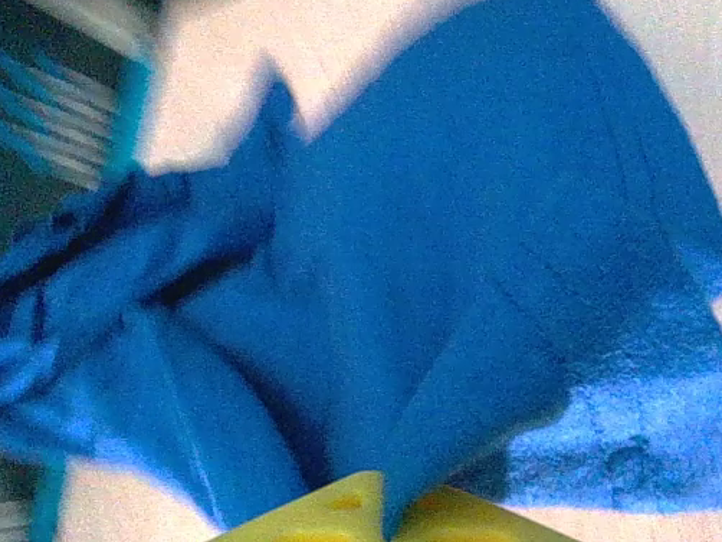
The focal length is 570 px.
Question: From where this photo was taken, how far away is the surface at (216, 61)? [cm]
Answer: Roughly 63.8cm from the viewpoint.

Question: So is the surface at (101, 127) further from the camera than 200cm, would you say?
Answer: no

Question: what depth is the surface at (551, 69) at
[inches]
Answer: About 13.2in.

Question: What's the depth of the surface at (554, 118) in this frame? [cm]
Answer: I'd say 32.0cm.

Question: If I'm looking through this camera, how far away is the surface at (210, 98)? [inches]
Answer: It's roughly 24.8in from the lens.

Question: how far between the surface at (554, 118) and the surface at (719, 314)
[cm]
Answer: I get 13.9cm.

